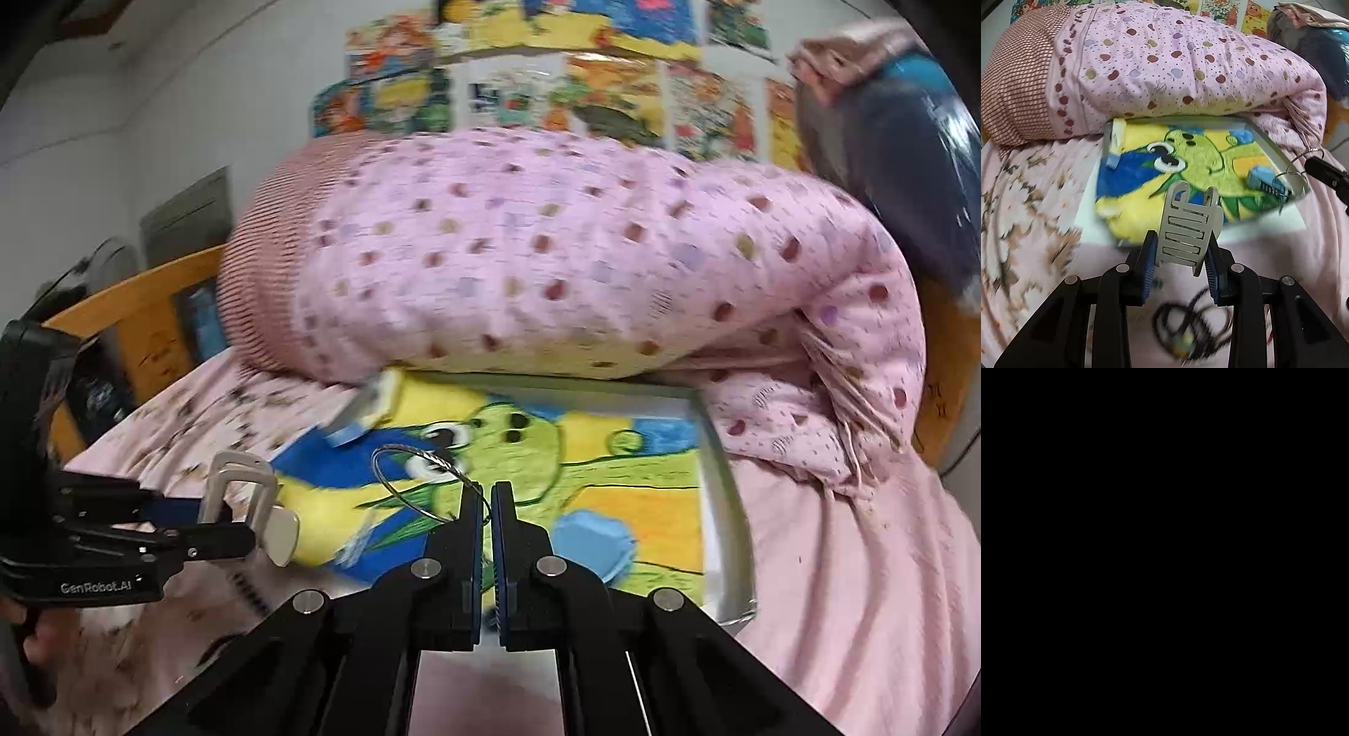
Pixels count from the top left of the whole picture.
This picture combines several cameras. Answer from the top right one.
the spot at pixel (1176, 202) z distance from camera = 99 mm.
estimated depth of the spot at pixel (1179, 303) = 154 mm.
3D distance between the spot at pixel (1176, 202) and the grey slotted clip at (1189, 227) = 16 mm.
